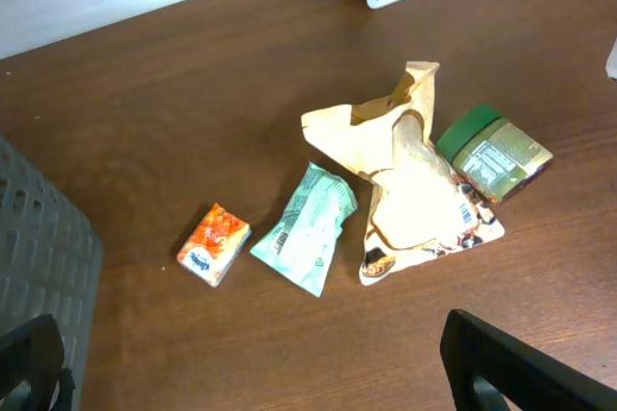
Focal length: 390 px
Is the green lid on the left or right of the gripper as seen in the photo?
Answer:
right
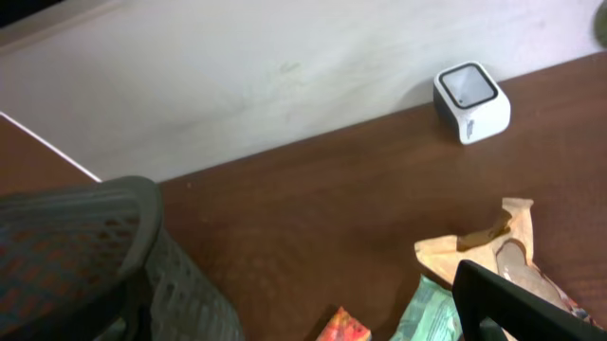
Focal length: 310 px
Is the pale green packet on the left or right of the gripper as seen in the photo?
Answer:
right
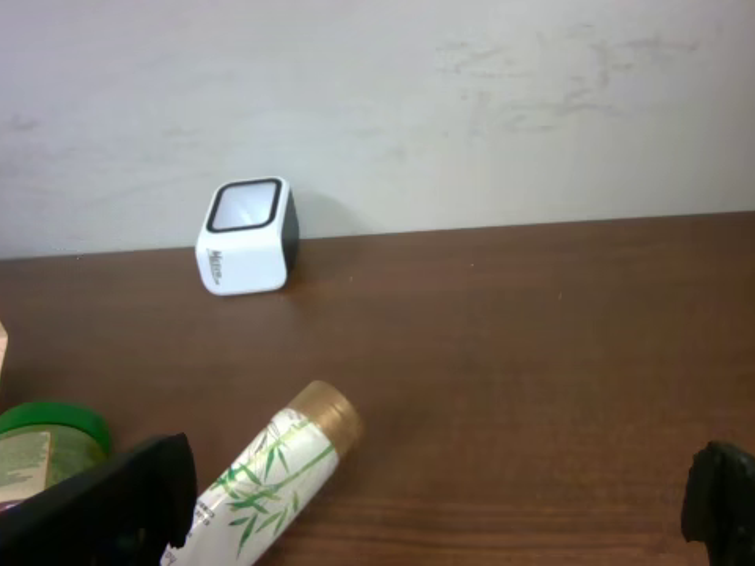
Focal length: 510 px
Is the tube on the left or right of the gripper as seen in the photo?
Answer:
left
